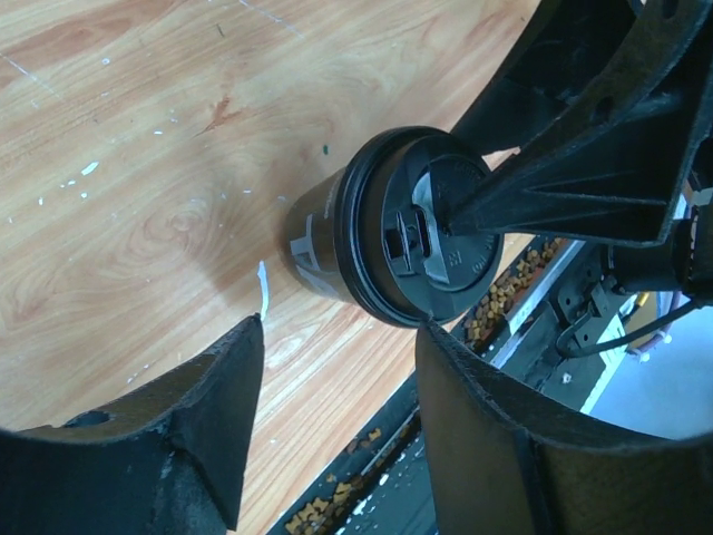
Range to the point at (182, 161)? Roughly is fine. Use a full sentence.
The distance between the lens and the point at (182, 161) is 0.25 m.
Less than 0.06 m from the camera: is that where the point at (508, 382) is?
No
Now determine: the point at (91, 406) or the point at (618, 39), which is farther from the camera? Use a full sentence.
Between the point at (91, 406) and the point at (618, 39), the more distant from the lens is the point at (91, 406).
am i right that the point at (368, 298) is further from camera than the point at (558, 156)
Yes
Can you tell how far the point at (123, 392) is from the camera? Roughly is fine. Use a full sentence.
The camera sees the point at (123, 392) at a depth of 0.23 m.
